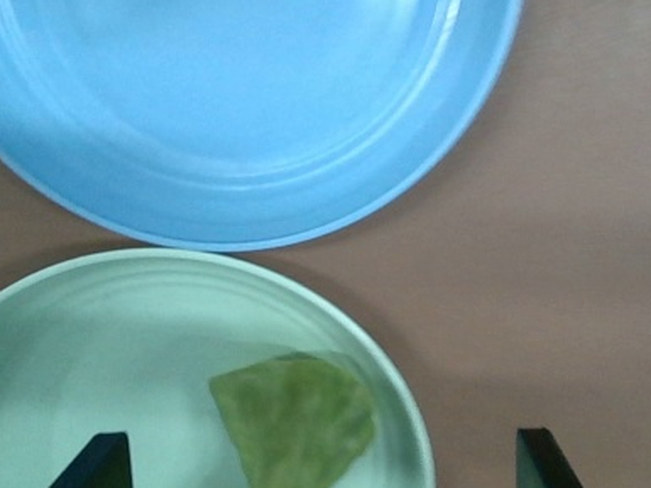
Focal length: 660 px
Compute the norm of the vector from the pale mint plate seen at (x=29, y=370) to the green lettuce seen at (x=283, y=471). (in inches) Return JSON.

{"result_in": 4.0}

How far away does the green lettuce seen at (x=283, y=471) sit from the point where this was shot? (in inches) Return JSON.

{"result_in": 9.9}

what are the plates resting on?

a plain brown surface

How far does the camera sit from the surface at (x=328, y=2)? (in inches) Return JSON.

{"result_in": 8.7}

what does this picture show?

a blue plate and a pale green plate with a green leafy-looking piece on it sit on a brown surface, with two dark gripper tips at the bottom edge.

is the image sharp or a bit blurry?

a bit soft and blurry

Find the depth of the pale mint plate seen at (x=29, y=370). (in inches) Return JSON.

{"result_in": 9.9}

